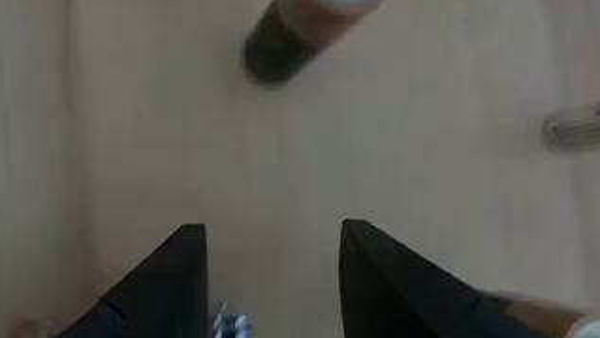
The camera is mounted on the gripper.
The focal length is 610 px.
distance camera to pixel <136, 44> (centimeters) ... 13.1
pixel <211, 291> range from camera (centimeters) ... 13.1
pixel <268, 222> camera distance (centimeters) ... 13.6
pixel <535, 136> depth (centimeters) ... 15.7
pixel <371, 273> camera distance (centimeters) ... 8.8
pixel <422, 100> observed depth (centimeters) ... 15.0
